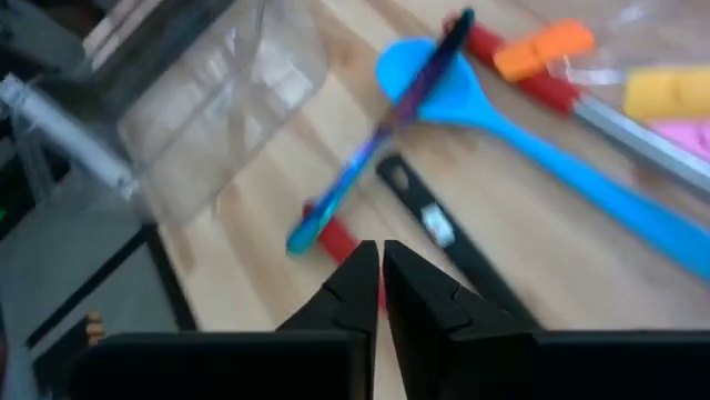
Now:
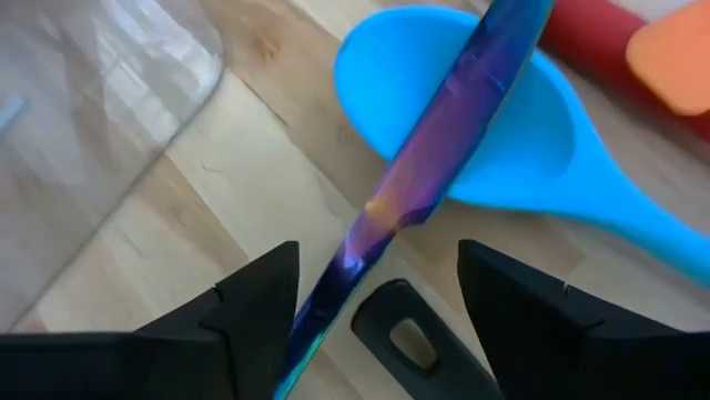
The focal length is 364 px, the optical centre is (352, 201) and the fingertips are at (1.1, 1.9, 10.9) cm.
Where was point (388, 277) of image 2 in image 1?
[393, 155]
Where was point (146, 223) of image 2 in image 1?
[287, 141]
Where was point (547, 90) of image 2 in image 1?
[462, 71]
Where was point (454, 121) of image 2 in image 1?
[418, 81]
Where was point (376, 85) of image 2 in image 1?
[392, 71]
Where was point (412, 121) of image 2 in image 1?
[405, 85]
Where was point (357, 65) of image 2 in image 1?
[385, 63]
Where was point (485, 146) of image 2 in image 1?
[433, 94]
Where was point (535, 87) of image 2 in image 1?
[458, 70]
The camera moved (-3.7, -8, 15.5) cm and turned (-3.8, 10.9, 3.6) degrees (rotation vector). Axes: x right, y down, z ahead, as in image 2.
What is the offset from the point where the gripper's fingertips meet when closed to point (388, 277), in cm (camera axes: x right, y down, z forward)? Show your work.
Match in image 1: (393, 155)
Lens distortion: small
Corrected for the turn = (393, 155) rotated by (3.8, -10.9, -3.6) degrees = (320, 130)
Disparity in y = 130 - 277 = -147 px
Pixels from centre = 130 - 201 = -71 px
Depth = (focal length · move down - pixels from centre · move ahead) / disparity = (364 · (-8) - (-71) · 15.5) / (-147) = (-2912 - (-1100.5)) / (-147) = -1811.5 / (-147) = 12.3 cm
Right of the camera = (x - centre x) · depth / focal length = (388 - 352) · 12.3 / 364 = 1.2 cm
Down from the camera = (y - centre y) · depth / focal length = (277 - 201) · 12.3 / 364 = 2.6 cm
From the fingertips = (right, down, depth) - fingertips = (1.2, 2.6, 12.3) - (1.1, 1.9, 10.9) = (0.1, 0.7, 1.4) cm
If I closed now, would that point be between the fingertips? maybe
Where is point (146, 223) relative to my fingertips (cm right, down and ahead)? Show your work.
Match in image 1: (287, 141)
Lens distortion: small
Corrected for the turn = (287, 141) rotated by (3.8, -10.9, -3.6) degrees = (206, 119)
Disparity in y = 119 - 223 = -104 px
Pixels from centre = 119 - 201 = -82 px
Depth = (focal length · move down - pixels from centre · move ahead) / disparity = (364 · (-8) - (-82) · 15.5) / (-104) = (-2912 - (-1271)) / (-104) = -1641 / (-104) = 15.8 cm
Right of the camera = (x - centre x) · depth / focal length = (146 - 352) · 15.8 / 364 = -8.9 cm
Down from the camera = (y - centre y) · depth / focal length = (223 - 201) · 15.8 / 364 = 1.0 cm
From the fingertips = (right, down, depth) - fingertips = (-8.9, 1.0, 15.8) - (1.1, 1.9, 10.9) = (-10.0, -0.9, 4.9) cm
If I closed now, would that point be between the fingertips? no
